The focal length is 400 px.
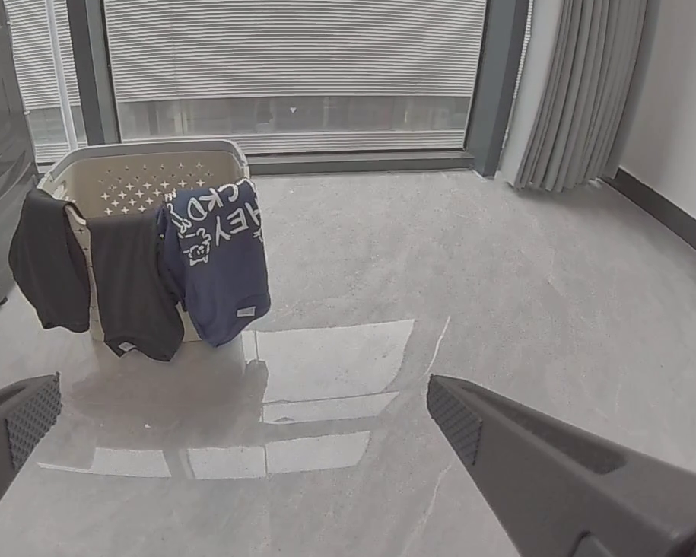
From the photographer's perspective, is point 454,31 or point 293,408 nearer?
point 293,408

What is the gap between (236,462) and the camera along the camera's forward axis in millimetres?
626

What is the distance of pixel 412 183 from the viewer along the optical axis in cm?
149.6

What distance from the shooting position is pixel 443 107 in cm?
153.5

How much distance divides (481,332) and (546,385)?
0.184 meters

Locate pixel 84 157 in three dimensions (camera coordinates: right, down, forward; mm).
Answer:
(-537, -236, 669)

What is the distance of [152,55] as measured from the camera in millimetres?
1072

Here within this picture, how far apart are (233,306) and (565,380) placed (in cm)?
70.9

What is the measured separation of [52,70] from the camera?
0.963 metres

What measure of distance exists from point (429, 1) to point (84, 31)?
120.3 cm

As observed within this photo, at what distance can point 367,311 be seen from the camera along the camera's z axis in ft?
3.098

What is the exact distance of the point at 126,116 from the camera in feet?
3.870

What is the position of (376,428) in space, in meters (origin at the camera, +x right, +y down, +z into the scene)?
(0.058, 0.265, 0.721)

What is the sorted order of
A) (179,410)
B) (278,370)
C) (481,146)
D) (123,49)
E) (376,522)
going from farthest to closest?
1. (481,146)
2. (123,49)
3. (278,370)
4. (179,410)
5. (376,522)

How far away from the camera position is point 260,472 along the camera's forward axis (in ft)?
2.044

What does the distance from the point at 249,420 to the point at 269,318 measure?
25.3 cm

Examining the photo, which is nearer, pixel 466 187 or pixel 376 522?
pixel 376 522

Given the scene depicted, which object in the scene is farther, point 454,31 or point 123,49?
point 454,31

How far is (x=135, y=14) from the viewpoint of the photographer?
963 mm

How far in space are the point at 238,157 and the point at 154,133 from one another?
767 mm

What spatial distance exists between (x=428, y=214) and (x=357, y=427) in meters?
0.793

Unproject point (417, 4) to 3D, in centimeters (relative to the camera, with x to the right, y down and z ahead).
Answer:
(30.5, -94.7, 123.1)

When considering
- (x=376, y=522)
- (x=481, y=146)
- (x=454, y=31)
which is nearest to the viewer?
(x=376, y=522)
